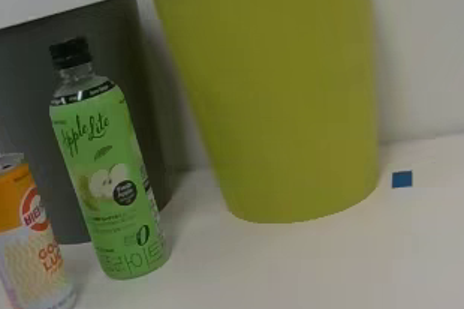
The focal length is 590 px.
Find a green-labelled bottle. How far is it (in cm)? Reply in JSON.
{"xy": [98, 138], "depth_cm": 46.7}
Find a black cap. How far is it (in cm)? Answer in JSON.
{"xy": [72, 53], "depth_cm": 45.9}
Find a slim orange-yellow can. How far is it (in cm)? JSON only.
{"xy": [8, 206], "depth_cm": 44.0}
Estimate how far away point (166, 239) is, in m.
0.57
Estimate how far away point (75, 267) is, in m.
0.56
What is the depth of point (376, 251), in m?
0.46
